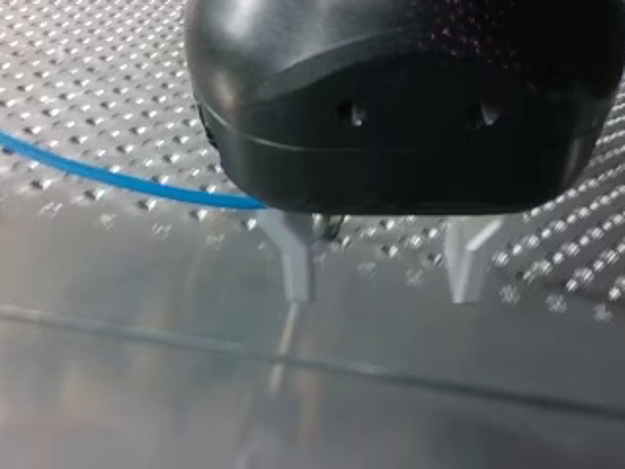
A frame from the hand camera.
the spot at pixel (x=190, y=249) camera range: 220 millimetres
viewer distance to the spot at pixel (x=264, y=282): 212 millimetres
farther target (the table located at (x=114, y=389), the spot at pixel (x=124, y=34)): the spot at pixel (x=124, y=34)
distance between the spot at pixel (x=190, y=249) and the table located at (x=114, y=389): 69 millimetres
